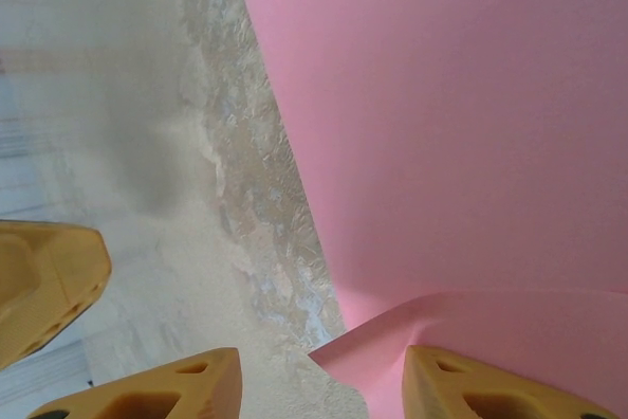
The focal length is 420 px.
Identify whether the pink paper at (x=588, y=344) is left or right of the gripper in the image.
right

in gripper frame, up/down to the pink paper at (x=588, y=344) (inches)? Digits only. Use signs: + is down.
-1

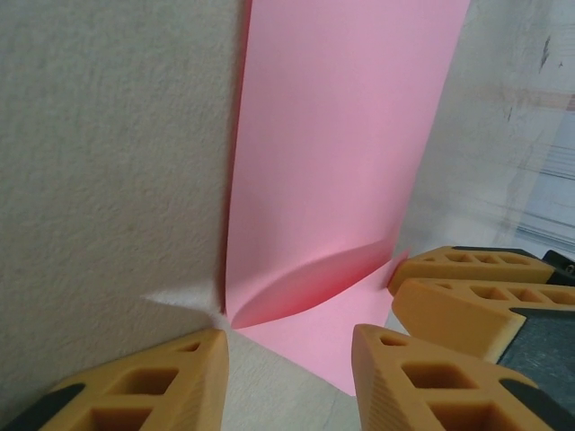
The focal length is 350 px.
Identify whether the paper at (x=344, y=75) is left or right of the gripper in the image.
right

